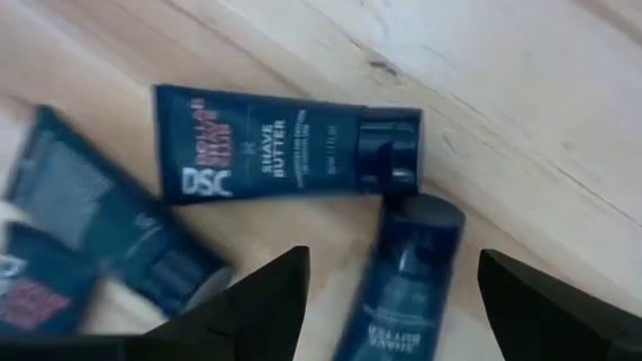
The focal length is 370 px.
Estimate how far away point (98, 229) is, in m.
0.131
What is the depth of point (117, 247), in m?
0.128
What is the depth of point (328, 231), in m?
0.145
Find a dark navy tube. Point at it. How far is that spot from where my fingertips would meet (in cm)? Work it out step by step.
Where the fingertips would meet: pixel (395, 263), depth ≈ 10.9 cm
Dark navy tube: pixel (251, 146), depth ≈ 12.3 cm
Ahead = object depth - fingertip depth = 12.3 - 10.9 = 1.4 cm
Right of the fingertips ≈ -4.7 cm
Down from the fingertips ≈ -3.7 cm
Distance = sqrt(ahead^2 + right^2 + down^2) = sqrt(1.4^2 + (-4.7)^2 + (-3.7)^2) = 6.1 cm
